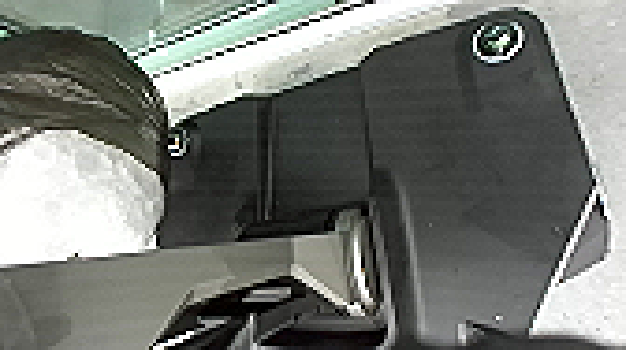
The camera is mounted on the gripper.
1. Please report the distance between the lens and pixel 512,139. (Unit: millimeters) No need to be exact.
~387 mm
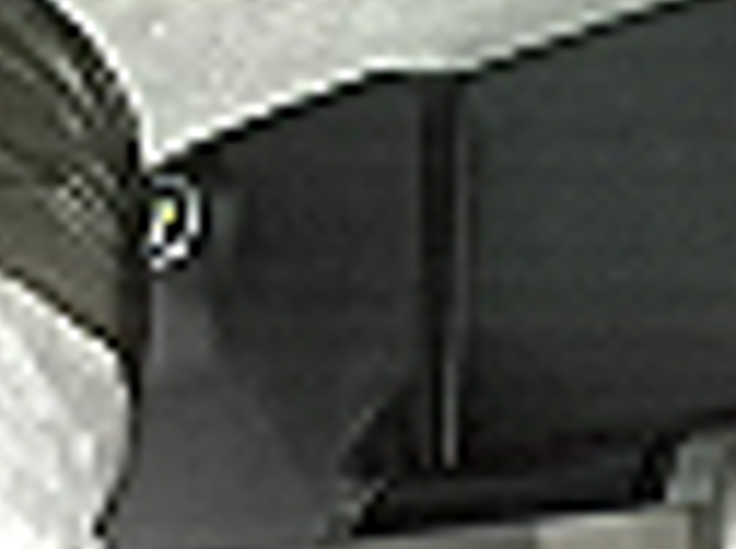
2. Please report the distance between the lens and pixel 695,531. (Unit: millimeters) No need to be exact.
~327 mm
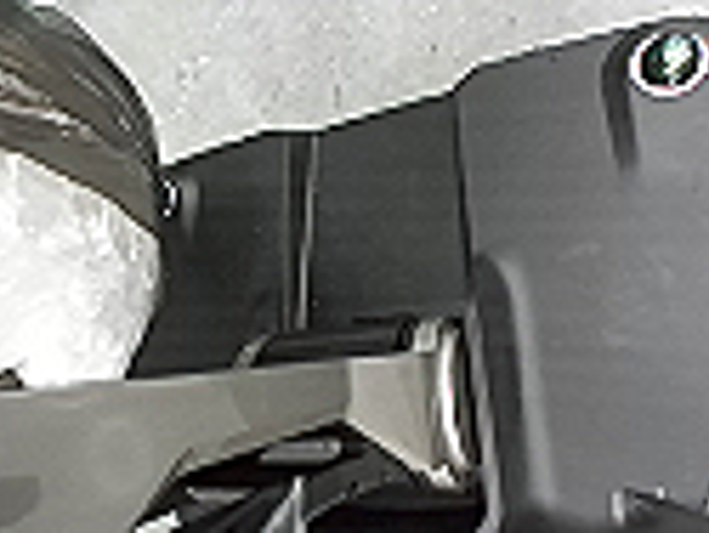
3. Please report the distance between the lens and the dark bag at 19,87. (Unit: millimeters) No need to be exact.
~298 mm
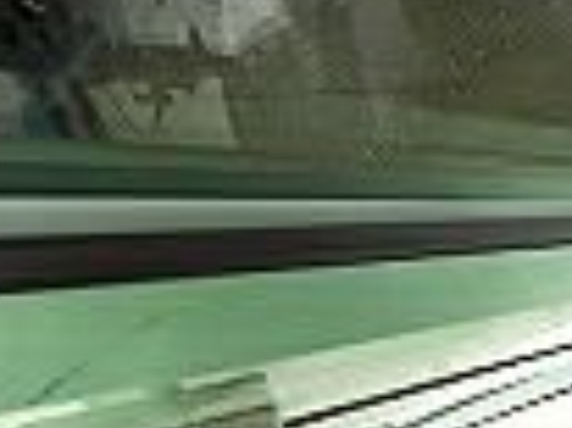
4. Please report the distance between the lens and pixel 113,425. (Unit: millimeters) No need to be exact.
~190 mm
